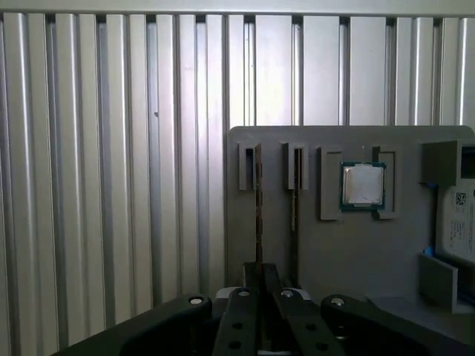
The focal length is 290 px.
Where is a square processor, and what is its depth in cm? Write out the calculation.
Location: (361, 189)
Edges: (362, 162), (362, 209)
Size in pixels = 209 - 162 = 47 px
Actual size: about 3.7 cm
Distance = focal length * actual size / size in pixels = 290 * 3.7 / 47 = 22.8 cm
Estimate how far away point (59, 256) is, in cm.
24.2
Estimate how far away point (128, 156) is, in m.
0.239
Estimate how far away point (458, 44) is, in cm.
24.3
